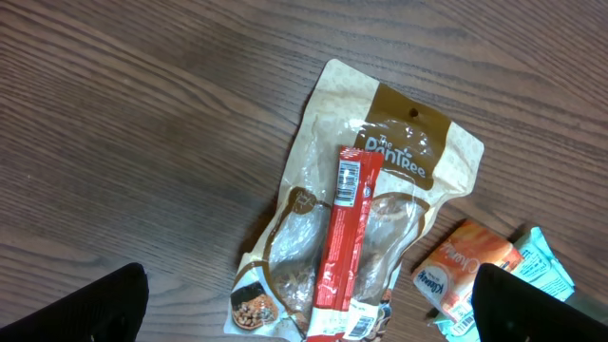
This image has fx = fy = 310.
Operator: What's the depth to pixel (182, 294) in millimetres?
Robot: 260 mm
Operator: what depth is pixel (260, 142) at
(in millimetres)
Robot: 242 mm
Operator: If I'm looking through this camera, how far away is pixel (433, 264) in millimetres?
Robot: 267 mm
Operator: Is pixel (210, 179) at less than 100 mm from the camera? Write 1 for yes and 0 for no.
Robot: 0
